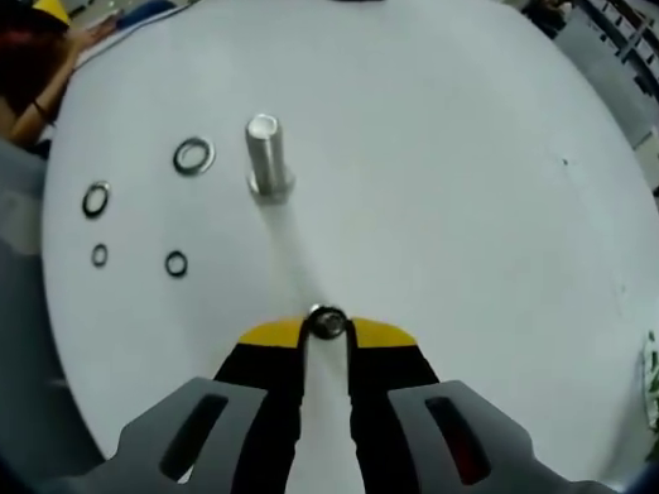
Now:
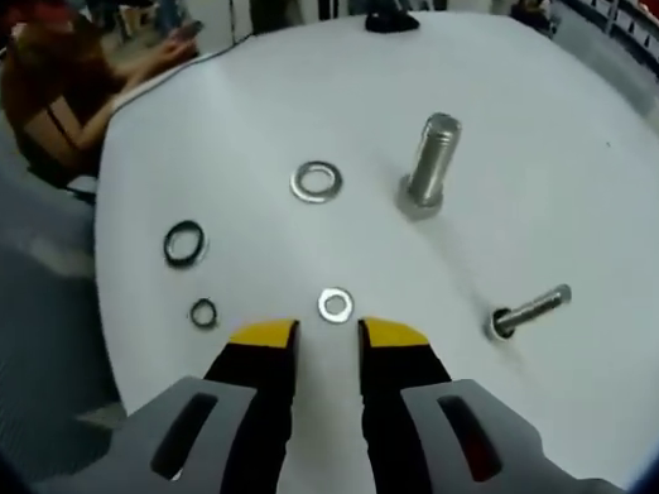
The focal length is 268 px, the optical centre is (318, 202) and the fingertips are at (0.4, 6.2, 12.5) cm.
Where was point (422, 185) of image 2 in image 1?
[256, 174]
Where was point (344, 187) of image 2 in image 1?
[213, 165]
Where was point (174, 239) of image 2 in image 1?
[90, 197]
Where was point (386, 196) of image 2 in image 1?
[244, 179]
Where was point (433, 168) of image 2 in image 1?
[262, 165]
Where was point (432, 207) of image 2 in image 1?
[269, 196]
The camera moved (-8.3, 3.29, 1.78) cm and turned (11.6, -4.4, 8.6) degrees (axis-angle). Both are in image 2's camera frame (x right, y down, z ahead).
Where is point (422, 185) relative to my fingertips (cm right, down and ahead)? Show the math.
In image 1: (256, 174)
Lens distortion: small
With the camera's turn undone = (256, 174) rotated by (-11.6, 4.4, -8.6) degrees = (278, 236)
Disparity in x = 278 - 422 = -144 px
Pixels from centre = 278 - 318 = -40 px
Depth = (focal length × move right - pixels from centre × move ahead) / disparity = (268 × (-8.3) - (-40) × 1.78) / (-144) = (-2224.4 - (-71.2)) / (-144) = -2153.2 / (-144) = 15.0 cm
Right of the camera ≈ 6.1 cm
Down from the camera ≈ -1.0 cm
From the fingertips = (right, down, depth) - fingertips = (6.1, -1.0, 15.0) - (0.4, 6.2, 12.5) = (5.7, -7.2, 2.5) cm
Would closing now pinch that exact spot? no
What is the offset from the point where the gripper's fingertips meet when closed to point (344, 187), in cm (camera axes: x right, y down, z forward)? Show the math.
In image 1: (213, 165)
Lens distortion: small
With the camera's turn undone = (213, 165) rotated by (-11.6, 4.4, -8.6) degrees = (236, 234)
Disparity in x = 236 - 344 = -108 px
Pixels from centre = 236 - 318 = -82 px
Depth = (focal length × move right - pixels from centre × move ahead) / disparity = (268 × (-8.3) - (-82) × 1.78) / (-108) = (-2224.4 - (-145.96)) / (-108) = -2078.44 / (-108) = 19.2 cm
Right of the camera = (x - centre x) × depth / focal length = (344 - 318) × 19.2 / 268 = 1.9 cm
Down from the camera = (y - centre y) × depth / focal length = (187 - 202) × 19.2 / 268 = -1.1 cm
From the fingertips = (right, down, depth) - fingertips = (1.9, -1.1, 19.2) - (0.4, 6.2, 12.5) = (1.5, -7.3, 6.7) cm
Would closing now pinch that exact spot? no
